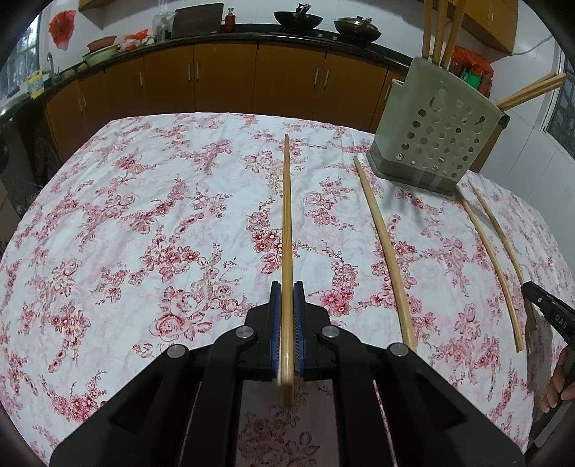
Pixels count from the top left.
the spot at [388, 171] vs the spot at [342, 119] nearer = The spot at [388, 171]
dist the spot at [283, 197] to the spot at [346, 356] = 0.139 meters
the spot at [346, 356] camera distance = 0.063 meters
